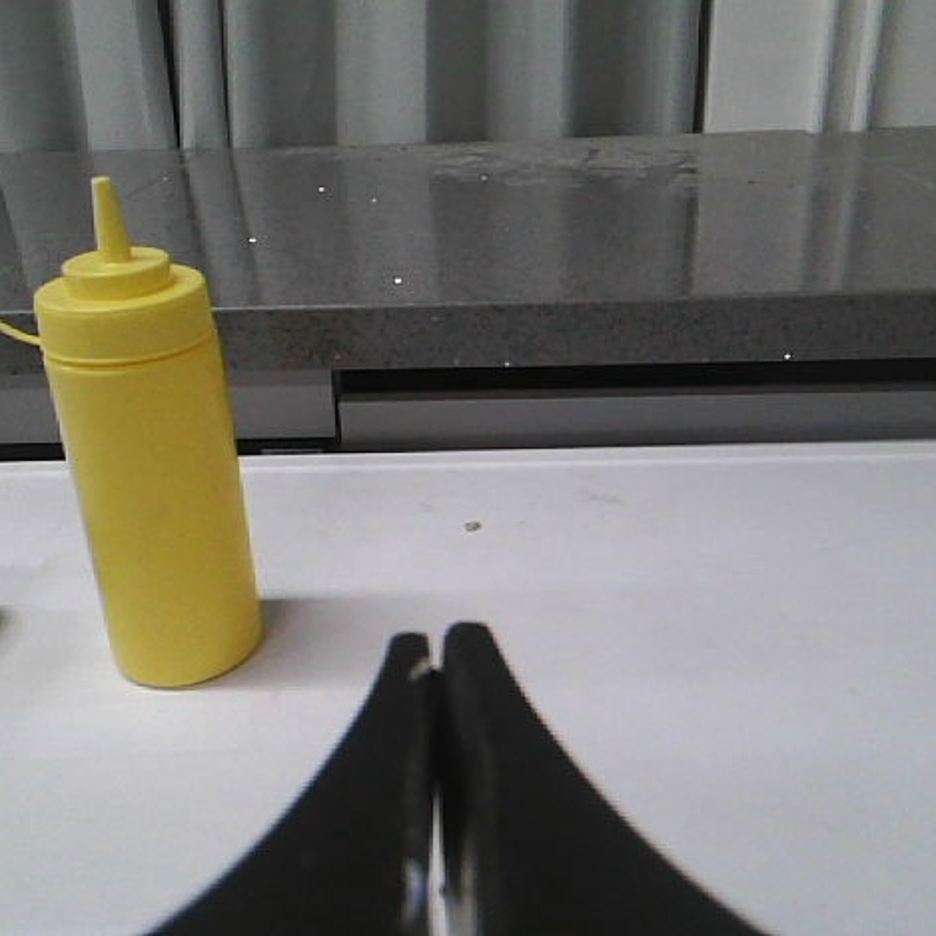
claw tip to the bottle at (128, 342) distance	255 mm
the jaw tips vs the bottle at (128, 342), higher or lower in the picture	lower
